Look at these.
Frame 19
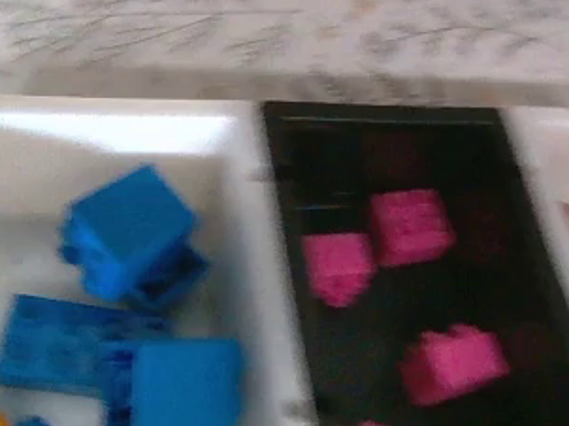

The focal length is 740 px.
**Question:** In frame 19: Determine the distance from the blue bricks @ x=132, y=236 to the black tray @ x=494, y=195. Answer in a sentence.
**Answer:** The distance from the blue bricks @ x=132, y=236 to the black tray @ x=494, y=195 is 0.159 metres.

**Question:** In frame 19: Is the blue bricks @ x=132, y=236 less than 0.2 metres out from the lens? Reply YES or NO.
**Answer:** NO

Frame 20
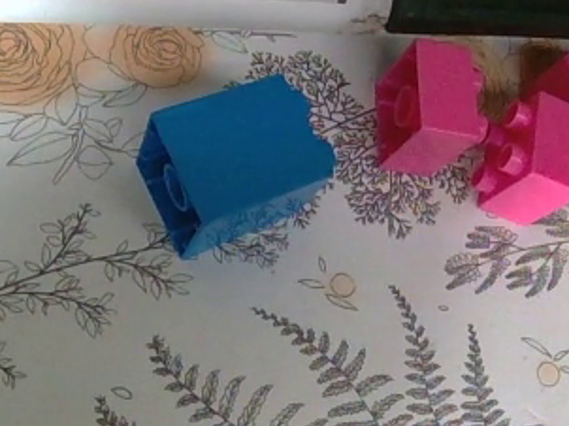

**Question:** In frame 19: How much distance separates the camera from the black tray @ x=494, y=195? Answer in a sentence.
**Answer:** Seen from the camera, the black tray @ x=494, y=195 lies at a depth of 0.327 metres.

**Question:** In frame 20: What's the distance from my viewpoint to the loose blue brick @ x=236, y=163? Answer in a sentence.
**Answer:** The camera sees the loose blue brick @ x=236, y=163 at a depth of 0.186 metres.

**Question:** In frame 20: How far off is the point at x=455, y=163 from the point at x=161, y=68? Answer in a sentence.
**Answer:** Taking depth into account, the point at x=161, y=68 and the point at x=455, y=163 are 0.101 metres apart.

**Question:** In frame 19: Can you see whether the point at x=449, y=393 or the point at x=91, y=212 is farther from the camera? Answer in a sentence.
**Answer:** Of the point at x=449, y=393 and the point at x=91, y=212, the more distant from the viewpoint is the point at x=449, y=393.

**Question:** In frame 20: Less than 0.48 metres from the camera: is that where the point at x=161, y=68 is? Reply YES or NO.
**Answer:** YES

